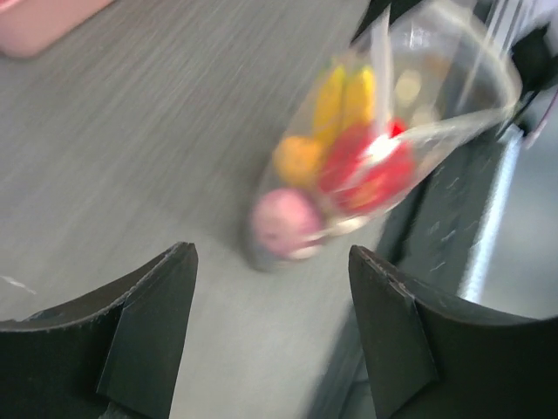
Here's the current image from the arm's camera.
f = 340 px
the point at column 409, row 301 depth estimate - 8.6 centimeters
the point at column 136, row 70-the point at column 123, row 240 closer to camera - The point at column 123, row 240
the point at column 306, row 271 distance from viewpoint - 41.9 centimeters
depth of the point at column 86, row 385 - 6.4 centimeters
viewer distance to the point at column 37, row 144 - 38.7 centimeters
